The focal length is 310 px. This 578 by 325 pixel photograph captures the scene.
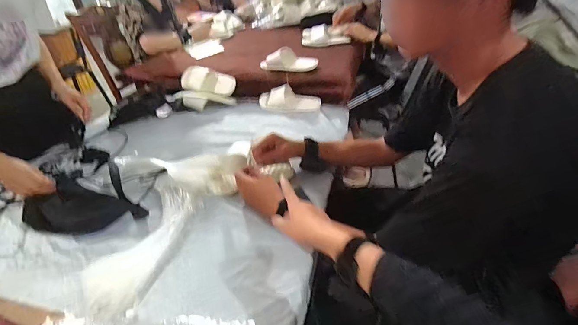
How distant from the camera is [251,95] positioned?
3.905 feet

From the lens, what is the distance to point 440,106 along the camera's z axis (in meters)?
0.684

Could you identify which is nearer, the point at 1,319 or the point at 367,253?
the point at 367,253

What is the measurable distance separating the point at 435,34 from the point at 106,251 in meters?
0.759

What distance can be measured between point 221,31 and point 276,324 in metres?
1.389

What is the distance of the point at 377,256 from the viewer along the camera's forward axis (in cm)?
39.2

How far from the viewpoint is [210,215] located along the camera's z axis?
741 mm

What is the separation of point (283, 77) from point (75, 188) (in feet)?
2.410

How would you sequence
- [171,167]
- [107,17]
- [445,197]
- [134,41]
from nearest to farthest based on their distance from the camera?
[445,197]
[171,167]
[134,41]
[107,17]

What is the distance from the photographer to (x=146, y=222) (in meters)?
0.743

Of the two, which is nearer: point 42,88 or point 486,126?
point 486,126

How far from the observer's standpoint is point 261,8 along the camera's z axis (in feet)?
5.561

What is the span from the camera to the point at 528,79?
49.8cm

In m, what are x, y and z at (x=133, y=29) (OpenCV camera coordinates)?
(-0.720, -0.616, 1.456)

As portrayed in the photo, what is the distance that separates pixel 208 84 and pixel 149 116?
24.3cm

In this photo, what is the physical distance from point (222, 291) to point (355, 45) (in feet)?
3.757

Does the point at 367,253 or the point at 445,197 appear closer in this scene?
the point at 367,253

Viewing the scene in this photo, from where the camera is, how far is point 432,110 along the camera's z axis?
0.707m

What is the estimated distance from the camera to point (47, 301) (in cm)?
60.3

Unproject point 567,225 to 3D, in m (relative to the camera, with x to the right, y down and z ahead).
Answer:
(0.469, 0.106, 0.529)

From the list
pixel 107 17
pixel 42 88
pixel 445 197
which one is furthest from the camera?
pixel 107 17

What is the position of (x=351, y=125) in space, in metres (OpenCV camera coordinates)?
(0.396, -0.233, 1.979)

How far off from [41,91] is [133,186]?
1.543 ft
